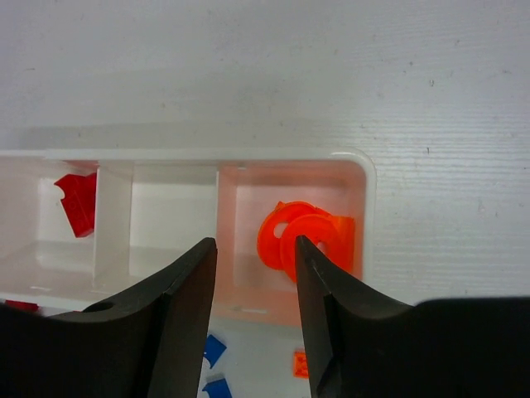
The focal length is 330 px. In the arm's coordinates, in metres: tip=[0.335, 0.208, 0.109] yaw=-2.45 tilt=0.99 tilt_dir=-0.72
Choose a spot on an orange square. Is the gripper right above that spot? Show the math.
Orange square: at (301, 371)
Where the gripper would land: (282, 240)
Offset right in the picture ≈ 0.006 m
Offset up in the picture ≈ -0.091 m
Picture right, in the arm's axes = (cos(yaw), sin(yaw)) = (cos(-2.45), sin(-2.45)) = (-0.770, -0.638)
Picture up, in the arm's axes = (-sin(yaw), cos(yaw)) = (0.638, -0.770)
Move = offset right · picture right + offset up · picture up = 0.006 · (-0.770, -0.638) + (-0.091) · (0.638, -0.770) = (-0.063, 0.066) m
Goal = tip + move = (0.335, 0.208) + (-0.063, 0.066) = (0.272, 0.274) m
Distance to move = √((-0.063)² + 0.066²) = 0.091 m
Lined up (within 0.02 m)? 0.091 ≥ 0.02, so no
